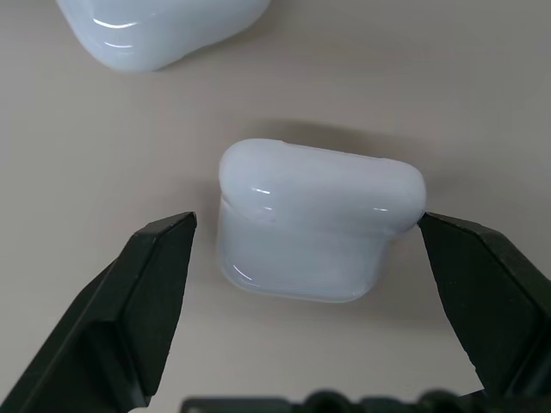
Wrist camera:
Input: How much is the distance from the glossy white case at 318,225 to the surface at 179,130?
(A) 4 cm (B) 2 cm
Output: (A) 4 cm
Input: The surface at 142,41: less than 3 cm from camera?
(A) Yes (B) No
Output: (B) No
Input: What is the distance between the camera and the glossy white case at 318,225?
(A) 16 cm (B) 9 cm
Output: (B) 9 cm
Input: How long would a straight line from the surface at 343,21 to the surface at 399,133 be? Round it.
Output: 3 cm
